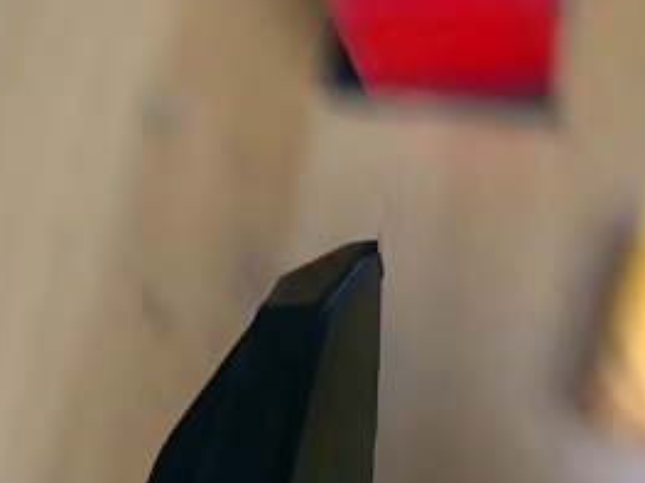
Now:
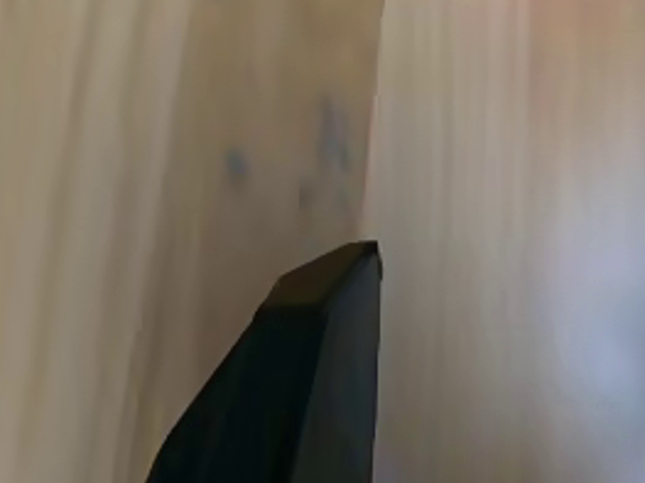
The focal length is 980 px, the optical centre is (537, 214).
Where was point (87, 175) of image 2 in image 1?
[16, 315]
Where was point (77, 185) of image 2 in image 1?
[6, 325]
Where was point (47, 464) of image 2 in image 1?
out of view
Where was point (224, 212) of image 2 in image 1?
[143, 353]
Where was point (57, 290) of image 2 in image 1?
out of view
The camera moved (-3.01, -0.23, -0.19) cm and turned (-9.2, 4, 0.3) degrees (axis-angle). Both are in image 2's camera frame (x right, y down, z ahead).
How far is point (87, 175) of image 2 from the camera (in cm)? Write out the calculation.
Match in image 1: (16, 315)
Lens distortion: small
Corrected for the turn = (16, 315) rotated by (9.2, -4, -0.3) degrees = (-73, 161)
Parallax in x = -73 − 87 = -160 px
Pixels from centre = -73 − 537 = -610 px
Depth = (focal length × move right − pixels from centre × move ahead) / parallax = (980 × (-3.01) − (-610) × (-0.19)) / (-160) = (-2949.8 − 115.9) / (-160) = -3065.7 / (-160) = 19.2 cm
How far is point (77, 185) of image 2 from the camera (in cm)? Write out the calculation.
Match in image 1: (6, 325)
Lens distortion: small
Corrected for the turn = (6, 325) rotated by (9.2, -4, -0.3) degrees = (-83, 171)
Parallax in x = -83 − 77 = -160 px
Pixels from centre = -83 − 537 = -620 px
Depth = (focal length × move right − pixels from centre × move ahead) / parallax = (980 × (-3.01) − (-620) × (-0.19)) / (-160) = (-2949.8 − 117.8) / (-160) = -3067.6 / (-160) = 19.2 cm
